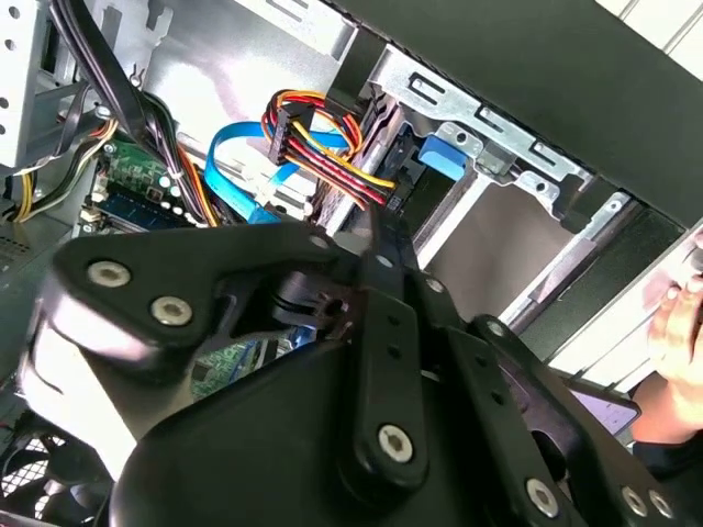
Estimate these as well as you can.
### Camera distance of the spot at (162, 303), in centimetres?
7.3 centimetres

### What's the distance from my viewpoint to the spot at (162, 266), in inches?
3.2 inches

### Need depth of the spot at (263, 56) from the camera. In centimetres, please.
28.4 centimetres

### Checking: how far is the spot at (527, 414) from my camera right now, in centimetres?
10.8 centimetres

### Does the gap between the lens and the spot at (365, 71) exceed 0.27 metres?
nope

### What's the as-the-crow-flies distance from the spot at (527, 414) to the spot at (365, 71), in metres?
0.106 metres

